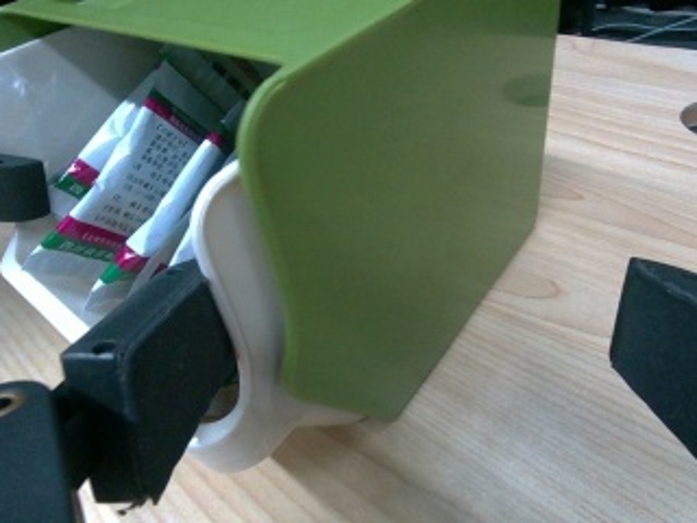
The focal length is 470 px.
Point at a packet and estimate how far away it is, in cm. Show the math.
Pixel: (155, 149)
Endpoints: (62, 276), (192, 88)
Span in pixels = √((192 - 62)² + (276 - 88)²) = 229 px
Actual span ≈ 8.0 cm
Depth = focal length × actual span / span in pixels = 470 × 8.0 / 229 = 16.4 cm
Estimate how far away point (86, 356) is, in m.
0.061
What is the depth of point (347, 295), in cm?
11.3
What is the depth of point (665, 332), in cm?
8.1
